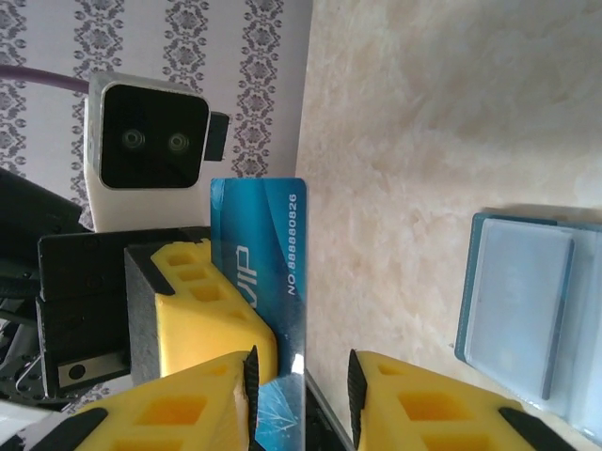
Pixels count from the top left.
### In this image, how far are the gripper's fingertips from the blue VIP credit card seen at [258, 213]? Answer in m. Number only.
0.044

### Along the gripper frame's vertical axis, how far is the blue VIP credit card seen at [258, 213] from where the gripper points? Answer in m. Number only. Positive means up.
0.030

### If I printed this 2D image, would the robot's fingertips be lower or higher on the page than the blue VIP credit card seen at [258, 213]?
lower

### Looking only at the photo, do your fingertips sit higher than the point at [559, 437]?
yes

